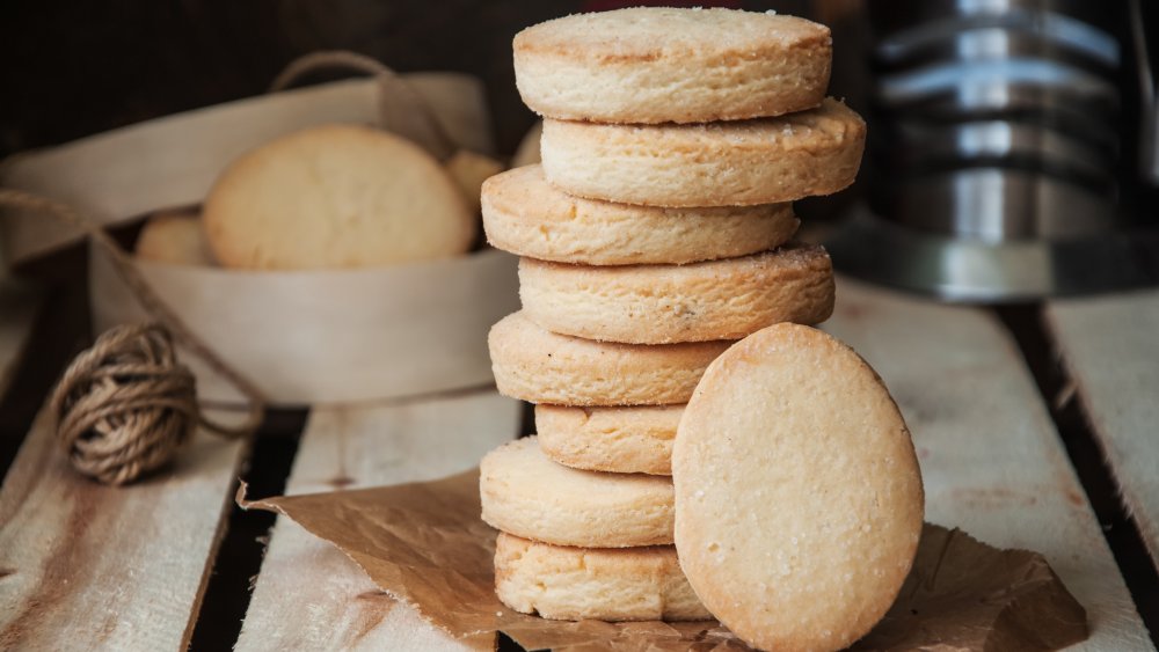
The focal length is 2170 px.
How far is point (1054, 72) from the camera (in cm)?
61.3
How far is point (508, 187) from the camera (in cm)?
42.8
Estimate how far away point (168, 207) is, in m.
0.59
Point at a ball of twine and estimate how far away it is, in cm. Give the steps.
Pixel: (125, 404)
Endpoints: (92, 476), (161, 327)
Span in pixels = √((161 − 92)² + (476 − 327)²) = 164 px
Actual span ≈ 3.8 cm
Depth = focal length × actual span / span in pixels = 2170 × 3.8 / 164 = 50.3 cm
